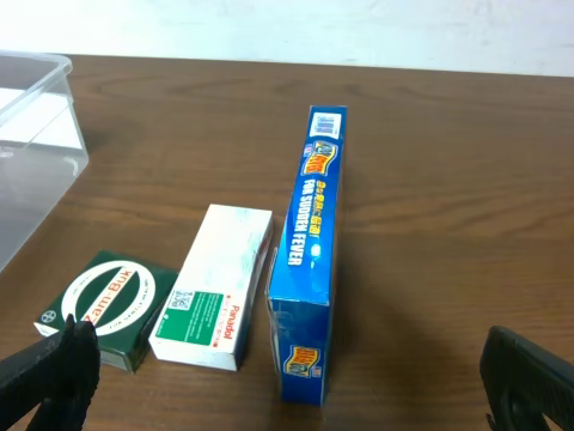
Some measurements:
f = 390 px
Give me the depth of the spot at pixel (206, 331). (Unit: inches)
9 inches.
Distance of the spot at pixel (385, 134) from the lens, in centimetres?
44 centimetres.
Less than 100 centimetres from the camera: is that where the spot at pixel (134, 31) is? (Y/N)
Y.
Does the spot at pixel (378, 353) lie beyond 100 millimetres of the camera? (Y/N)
Y.
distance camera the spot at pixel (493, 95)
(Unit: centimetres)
52 centimetres.
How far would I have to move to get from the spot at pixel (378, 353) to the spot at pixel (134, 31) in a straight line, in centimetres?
53 centimetres.
